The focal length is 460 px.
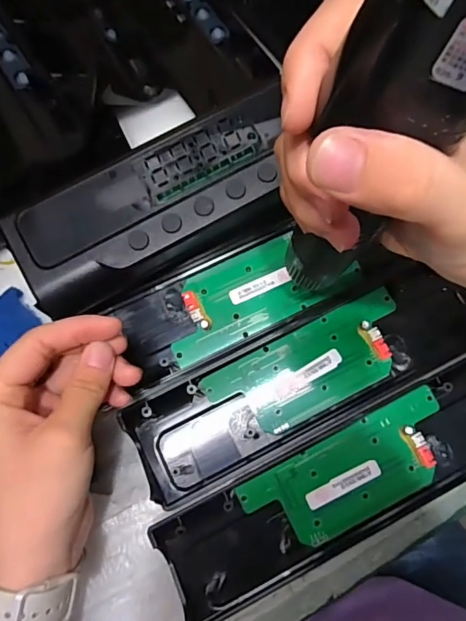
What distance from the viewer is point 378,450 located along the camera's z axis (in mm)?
278

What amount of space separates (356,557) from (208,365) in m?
0.154

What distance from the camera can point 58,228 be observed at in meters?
0.285

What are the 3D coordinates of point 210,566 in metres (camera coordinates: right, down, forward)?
(-0.013, 0.157, 0.277)

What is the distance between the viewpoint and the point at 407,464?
0.897 ft

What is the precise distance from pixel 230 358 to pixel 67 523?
0.131m

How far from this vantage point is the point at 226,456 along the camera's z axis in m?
0.292

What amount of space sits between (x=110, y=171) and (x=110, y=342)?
0.105m

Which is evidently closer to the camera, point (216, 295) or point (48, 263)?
point (48, 263)

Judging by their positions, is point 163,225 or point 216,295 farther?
point 216,295

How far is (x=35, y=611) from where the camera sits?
0.213 metres

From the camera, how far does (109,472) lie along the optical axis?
30.2 centimetres

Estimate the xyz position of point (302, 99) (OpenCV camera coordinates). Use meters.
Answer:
(0.021, -0.062, 0.134)

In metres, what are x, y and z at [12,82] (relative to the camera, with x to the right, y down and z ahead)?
(-0.151, -0.157, 0.340)

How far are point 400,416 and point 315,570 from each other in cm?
11.0

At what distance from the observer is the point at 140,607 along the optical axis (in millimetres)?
275

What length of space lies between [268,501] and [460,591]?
267 millimetres

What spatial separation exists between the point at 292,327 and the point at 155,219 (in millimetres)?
110

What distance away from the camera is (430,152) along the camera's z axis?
11.6 centimetres

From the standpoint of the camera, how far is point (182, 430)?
29.9 cm
